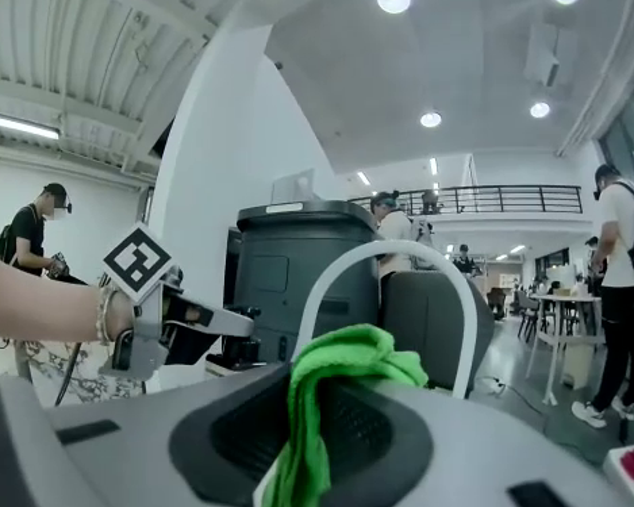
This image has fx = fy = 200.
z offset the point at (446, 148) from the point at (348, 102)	0.69 meters.
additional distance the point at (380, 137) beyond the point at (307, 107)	0.67 meters.
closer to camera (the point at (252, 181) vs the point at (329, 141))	The point at (252, 181).
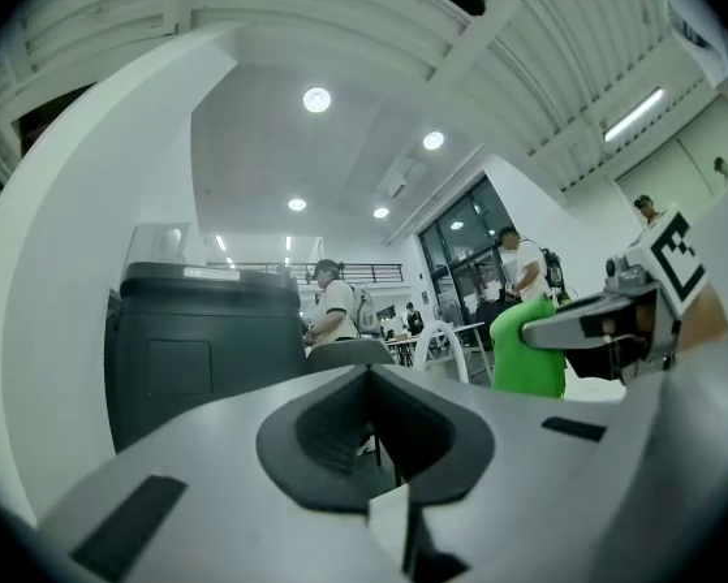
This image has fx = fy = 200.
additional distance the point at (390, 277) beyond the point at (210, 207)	2.59 meters.
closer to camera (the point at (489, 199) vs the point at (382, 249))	The point at (489, 199).
